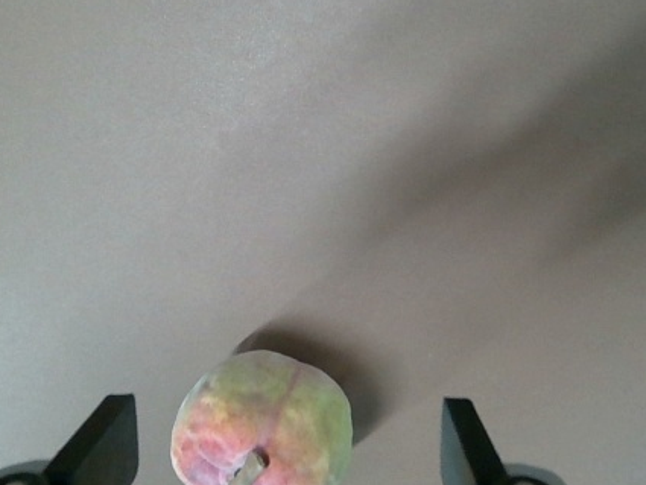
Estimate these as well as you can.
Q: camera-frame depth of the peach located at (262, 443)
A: approx. 225 mm
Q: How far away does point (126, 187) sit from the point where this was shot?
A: approx. 276 mm
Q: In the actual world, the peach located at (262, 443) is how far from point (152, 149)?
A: approx. 135 mm
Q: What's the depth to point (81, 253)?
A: approx. 293 mm
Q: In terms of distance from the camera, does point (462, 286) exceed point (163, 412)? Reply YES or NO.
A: NO
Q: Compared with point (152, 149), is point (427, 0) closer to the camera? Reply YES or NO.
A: YES
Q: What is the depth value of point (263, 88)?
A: approx. 246 mm
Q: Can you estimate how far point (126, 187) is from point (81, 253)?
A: approx. 45 mm
